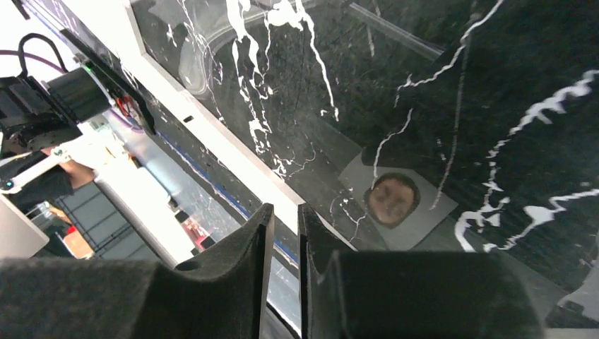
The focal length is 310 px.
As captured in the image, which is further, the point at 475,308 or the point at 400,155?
the point at 400,155

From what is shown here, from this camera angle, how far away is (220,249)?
3.40 inches

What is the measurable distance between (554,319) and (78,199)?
9.308ft

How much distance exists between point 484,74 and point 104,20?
0.309 m

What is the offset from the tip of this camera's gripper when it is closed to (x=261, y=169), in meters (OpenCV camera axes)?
(-0.020, -0.020, 0.071)

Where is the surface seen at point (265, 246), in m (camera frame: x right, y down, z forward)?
(-0.014, 0.031, 0.129)

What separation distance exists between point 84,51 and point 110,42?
153 millimetres

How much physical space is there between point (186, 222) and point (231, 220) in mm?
450

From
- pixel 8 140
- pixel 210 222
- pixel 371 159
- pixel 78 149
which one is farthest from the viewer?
pixel 78 149

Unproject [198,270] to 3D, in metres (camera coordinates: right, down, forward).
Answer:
(-0.022, 0.021, 0.066)

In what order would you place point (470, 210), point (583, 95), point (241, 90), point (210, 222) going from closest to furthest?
point (583, 95) → point (470, 210) → point (241, 90) → point (210, 222)

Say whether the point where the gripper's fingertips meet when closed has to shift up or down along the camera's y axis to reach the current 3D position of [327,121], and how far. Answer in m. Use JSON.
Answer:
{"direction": "up", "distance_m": 0.041}

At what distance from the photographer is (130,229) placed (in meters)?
2.275

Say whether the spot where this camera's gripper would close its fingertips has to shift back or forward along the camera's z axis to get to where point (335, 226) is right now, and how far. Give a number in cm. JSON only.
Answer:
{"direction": "forward", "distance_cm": 5.6}

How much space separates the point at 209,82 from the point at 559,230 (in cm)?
19.3

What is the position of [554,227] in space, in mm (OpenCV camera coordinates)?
(79, 17, 94)

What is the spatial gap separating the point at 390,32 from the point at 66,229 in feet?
9.298

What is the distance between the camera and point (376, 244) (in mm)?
182

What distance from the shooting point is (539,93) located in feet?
0.246

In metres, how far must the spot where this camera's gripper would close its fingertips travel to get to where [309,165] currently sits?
0.039

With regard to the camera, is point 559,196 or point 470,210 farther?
point 470,210

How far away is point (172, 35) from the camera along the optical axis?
19.7 cm

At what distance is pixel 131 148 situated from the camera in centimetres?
74.0

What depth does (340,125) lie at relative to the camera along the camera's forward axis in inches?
5.37

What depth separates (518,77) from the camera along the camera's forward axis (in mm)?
76

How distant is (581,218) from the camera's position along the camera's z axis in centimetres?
8.7

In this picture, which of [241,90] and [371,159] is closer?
[371,159]
